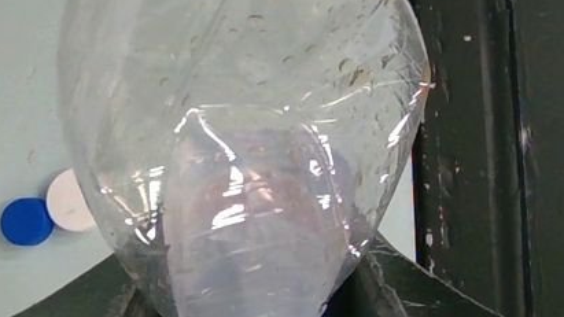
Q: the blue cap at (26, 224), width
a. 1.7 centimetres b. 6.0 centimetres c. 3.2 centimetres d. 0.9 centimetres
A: c. 3.2 centimetres
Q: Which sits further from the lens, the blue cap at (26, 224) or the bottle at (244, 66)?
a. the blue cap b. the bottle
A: a. the blue cap
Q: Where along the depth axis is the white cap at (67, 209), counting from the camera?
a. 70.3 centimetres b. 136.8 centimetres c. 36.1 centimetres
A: c. 36.1 centimetres
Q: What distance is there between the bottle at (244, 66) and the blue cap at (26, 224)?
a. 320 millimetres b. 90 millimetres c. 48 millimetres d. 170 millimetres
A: a. 320 millimetres
